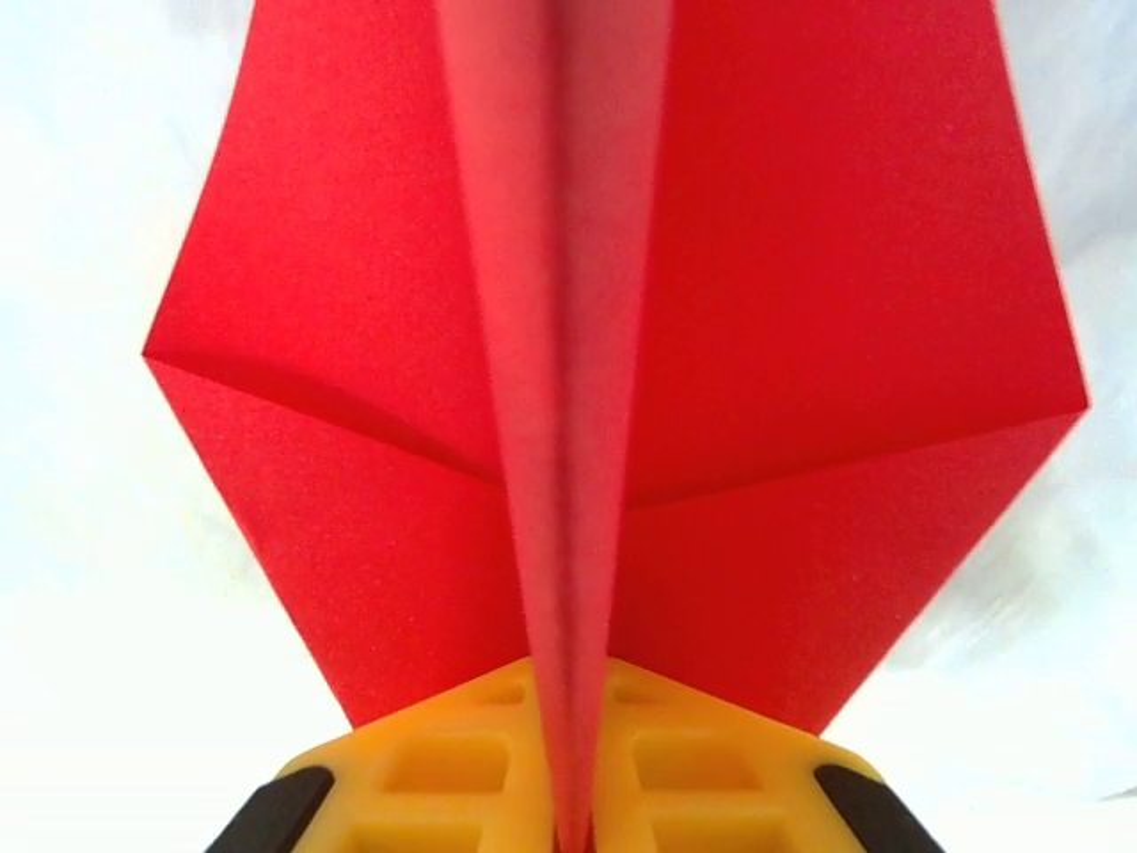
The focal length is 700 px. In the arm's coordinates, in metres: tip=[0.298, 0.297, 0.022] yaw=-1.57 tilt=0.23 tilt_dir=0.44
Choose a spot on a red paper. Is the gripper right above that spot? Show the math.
Red paper: pixel (707, 256)
Going straight down, the gripper lands at: (578, 645)
Error right in the image ≈ 0.016 m
Error up in the image ≈ 0.056 m
Image right, in the arm's axes = (cos(yaw), sin(yaw)) = (cos(-1.57), sin(-1.57)) = (0.001, -1.000)
Image up, in the arm's axes = (-sin(yaw), cos(yaw)) = (1.000, 0.001)
Move = error right * image right + error up * image up = 0.016 * (0.001, -1.000) + 0.056 * (1.000, 0.001) = (0.056, -0.016) m
Target = tip + move = (0.298, 0.297) + (0.056, -0.016) = (0.354, 0.281) m
Distance to move = sqrt(0.056^2 + (-0.016)^2) = 0.058 m
Lined up (within 0.02 m)? 0.058 >= 0.02, so no
